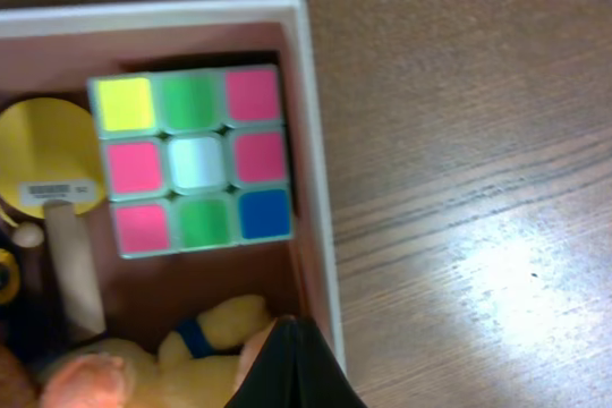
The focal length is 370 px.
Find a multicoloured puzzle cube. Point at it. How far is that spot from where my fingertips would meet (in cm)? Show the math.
Where the fingertips would meet: at (295, 335), depth: about 9.5 cm
Multicoloured puzzle cube: at (190, 126), depth: about 11.6 cm
Ahead = object depth - fingertip depth = 11.6 - 9.5 = 2.1 cm
Right of the fingertips: about -3.3 cm
Down from the fingertips: about -5.9 cm
Distance = sqrt(ahead^2 + right^2 + down^2) = sqrt(2.1^2 + (-3.3)^2 + (-5.9)^2) = 7.1 cm
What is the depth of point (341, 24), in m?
0.17
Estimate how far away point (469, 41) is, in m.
0.18
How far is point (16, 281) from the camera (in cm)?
15.8
